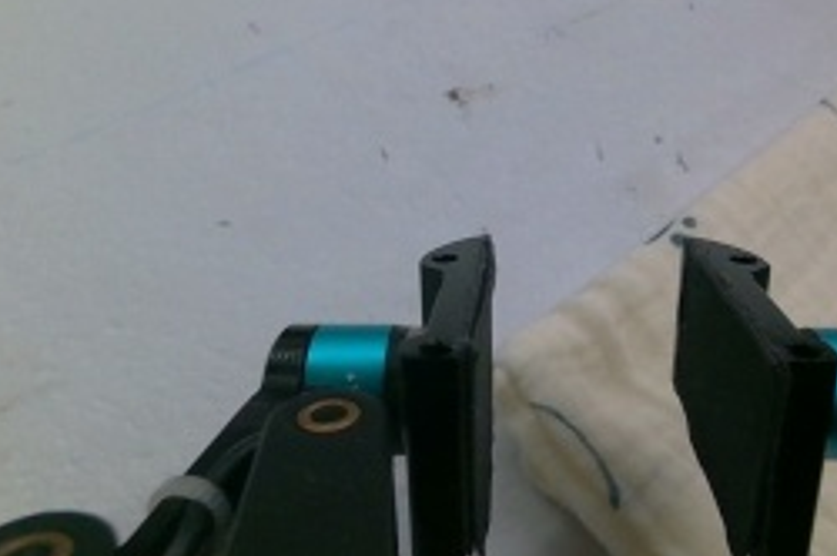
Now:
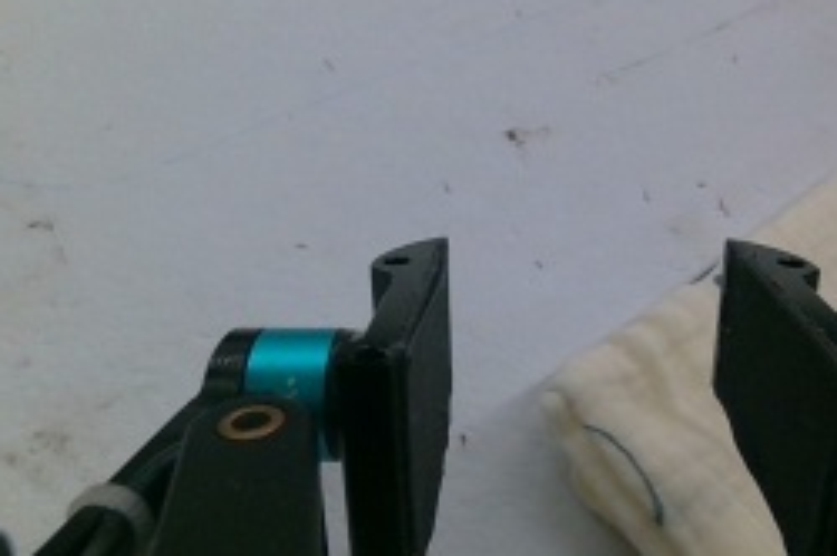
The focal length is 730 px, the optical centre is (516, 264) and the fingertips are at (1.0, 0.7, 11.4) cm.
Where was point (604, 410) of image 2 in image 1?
[551, 387]
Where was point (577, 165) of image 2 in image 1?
[524, 124]
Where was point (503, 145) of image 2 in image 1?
[445, 106]
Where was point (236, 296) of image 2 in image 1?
[152, 281]
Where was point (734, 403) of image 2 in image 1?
[686, 395]
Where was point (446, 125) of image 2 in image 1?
[383, 87]
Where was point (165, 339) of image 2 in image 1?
[73, 332]
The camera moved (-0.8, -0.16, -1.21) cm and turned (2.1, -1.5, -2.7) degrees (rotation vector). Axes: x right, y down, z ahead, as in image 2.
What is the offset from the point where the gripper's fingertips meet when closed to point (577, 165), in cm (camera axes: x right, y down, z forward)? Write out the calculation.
In image 1: (524, 124)
Lens distortion: small
Without the rotation = (524, 124) rotated by (-2.1, 1.5, 2.7) degrees = (549, 152)
Disparity in x = 549 - 577 = -28 px
Pixels from centre = 549 - 516 = 33 px
Depth = (focal length · move right - pixels from centre · move ahead) / disparity = (730 · (-0.8) - 33 · (-1.21)) / (-28) = (-584 - (-39.93)) / (-28) = -544.07 / (-28) = 19.4 cm
Right of the camera = (x - centre x) · depth / focal length = (577 - 516) · 19.4 / 730 = 1.6 cm
Down from the camera = (y - centre y) · depth / focal length = (165 - 264) · 19.4 / 730 = -2.6 cm
From the fingertips = (right, down, depth) - fingertips = (1.6, -2.6, 19.4) - (1.0, 0.7, 11.4) = (0.6, -3.3, 8.0) cm
Between the fingers? no
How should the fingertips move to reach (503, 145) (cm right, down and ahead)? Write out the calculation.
In image 1: (445, 106)
Lens distortion: small
Without the rotation = (445, 106) rotated by (-2.1, 1.5, 2.7) degrees = (472, 131)
Disparity in x = 472 - 503 = -31 px
Pixels from centre = 472 - 516 = -44 px
Depth = (focal length · move right - pixels from centre · move ahead) / disparity = (730 · (-0.8) - (-44) · (-1.21)) / (-31) = (-584 - 53.24) / (-31) = -637.24 / (-31) = 20.6 cm
Right of the camera = (x - centre x) · depth / focal length = (503 - 516) · 20.6 / 730 = -0.4 cm
Down from the camera = (y - centre y) · depth / focal length = (145 - 264) · 20.6 / 730 = -3.4 cm
From the fingertips = (right, down, depth) - fingertips = (-0.4, -3.4, 20.6) - (1.0, 0.7, 11.4) = (-1.4, -4.1, 9.2) cm
Between the fingers? no
